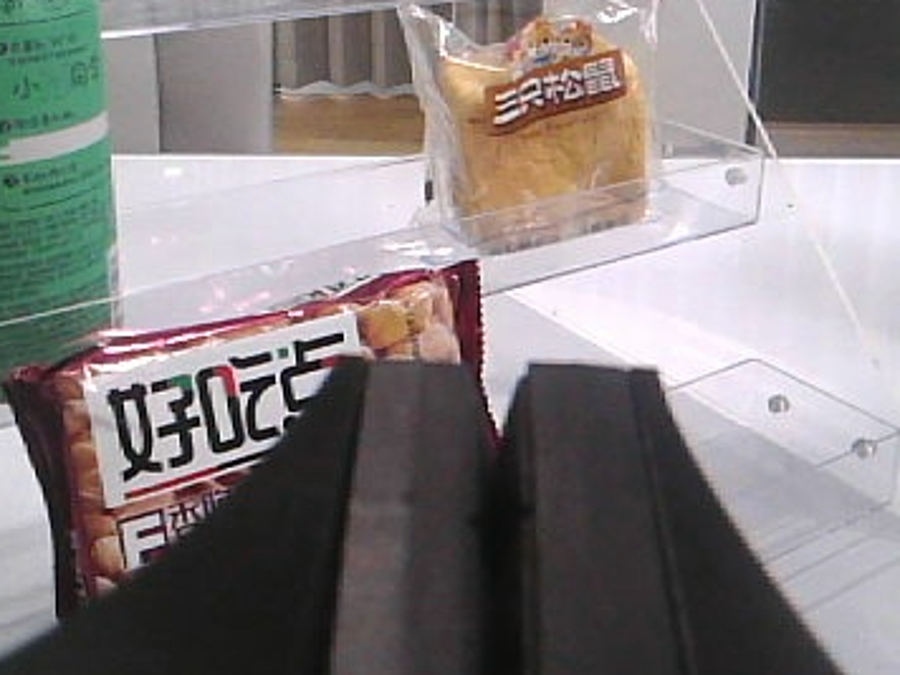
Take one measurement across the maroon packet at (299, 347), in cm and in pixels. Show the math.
Physical size ≈ 13.1 cm
Endpoints: (44, 491), (441, 268)
Apparent size = √((441 − 44)² + (491 − 268)²) = 455 px
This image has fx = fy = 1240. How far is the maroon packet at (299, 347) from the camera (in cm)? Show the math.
Distance = focal length × physical size / apparent size = 1240 × 13.1 / 455 = 35.7 cm
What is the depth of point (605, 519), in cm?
8.8
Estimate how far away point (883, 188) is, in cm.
88.6
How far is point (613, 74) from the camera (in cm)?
45.9
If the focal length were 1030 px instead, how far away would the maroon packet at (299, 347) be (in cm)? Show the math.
Distance = focal length × physical size / apparent size = 1030 × 13.1 / 455 = 29.7 cm
